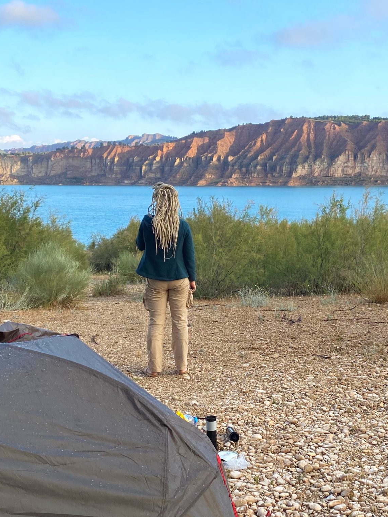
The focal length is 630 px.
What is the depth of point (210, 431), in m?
4.375
